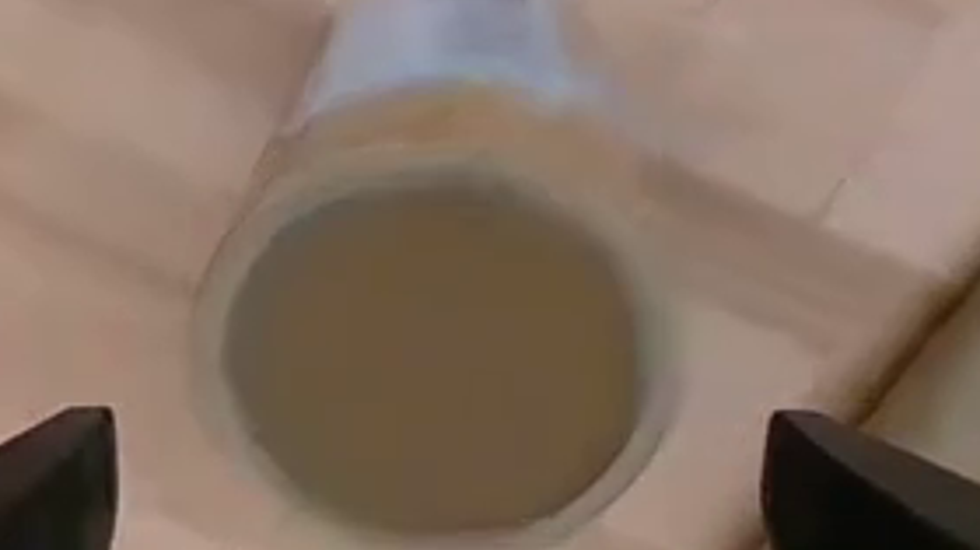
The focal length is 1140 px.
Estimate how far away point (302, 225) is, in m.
0.13
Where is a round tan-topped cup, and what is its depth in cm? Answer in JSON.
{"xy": [432, 331], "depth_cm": 13.5}
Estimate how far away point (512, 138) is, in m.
0.13
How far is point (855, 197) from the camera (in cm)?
23.2
